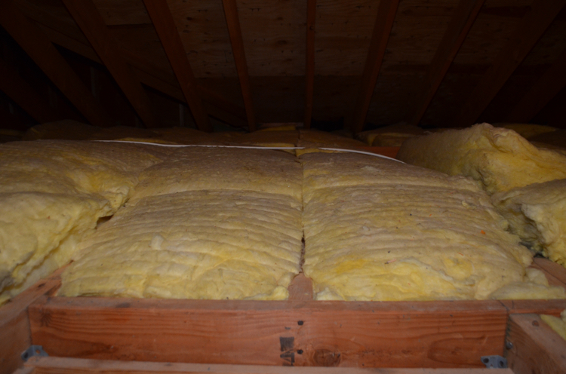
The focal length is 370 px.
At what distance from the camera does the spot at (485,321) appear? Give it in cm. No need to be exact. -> I'd estimate 73 cm.
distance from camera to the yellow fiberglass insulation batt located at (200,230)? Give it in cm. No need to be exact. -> That's 93 cm.
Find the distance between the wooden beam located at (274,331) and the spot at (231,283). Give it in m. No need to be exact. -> 0.14 m or so.
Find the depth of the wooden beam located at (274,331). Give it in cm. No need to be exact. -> The camera is 73 cm from the wooden beam located at (274,331).
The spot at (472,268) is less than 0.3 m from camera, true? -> No
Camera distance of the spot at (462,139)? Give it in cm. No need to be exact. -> Around 132 cm.
